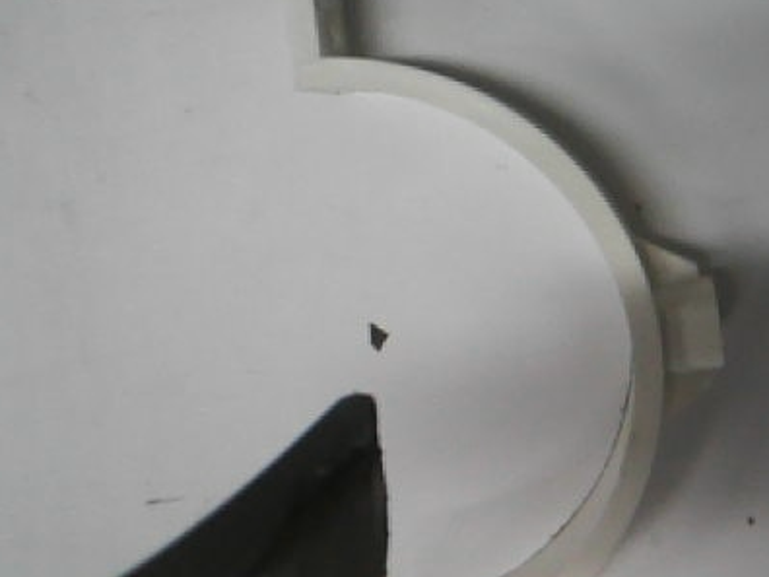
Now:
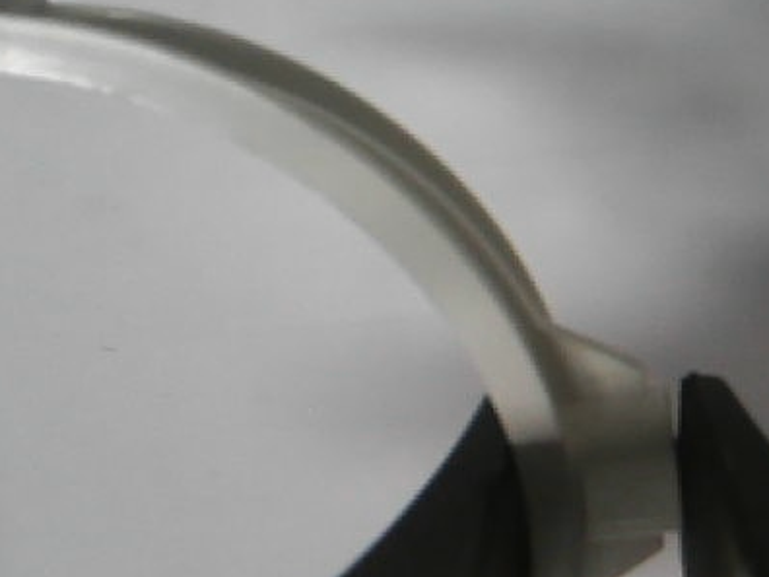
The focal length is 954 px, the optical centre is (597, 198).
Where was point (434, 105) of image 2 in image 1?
out of view
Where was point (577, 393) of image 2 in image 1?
moved
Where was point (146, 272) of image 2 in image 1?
out of view
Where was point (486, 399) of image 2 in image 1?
on the gripper
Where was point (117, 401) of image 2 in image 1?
out of view
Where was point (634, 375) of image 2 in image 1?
moved
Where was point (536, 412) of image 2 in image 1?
moved
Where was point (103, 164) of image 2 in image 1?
out of view
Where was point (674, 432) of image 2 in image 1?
on the gripper
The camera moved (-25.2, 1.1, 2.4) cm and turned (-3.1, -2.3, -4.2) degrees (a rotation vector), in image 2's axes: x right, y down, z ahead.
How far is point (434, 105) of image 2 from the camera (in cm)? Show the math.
In image 1: out of view, so can't triangulate
Estimated depth: about 19.0 cm
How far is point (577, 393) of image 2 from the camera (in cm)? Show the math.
In image 1: it moved, so can't triangulate
Estimated depth: about 9.9 cm
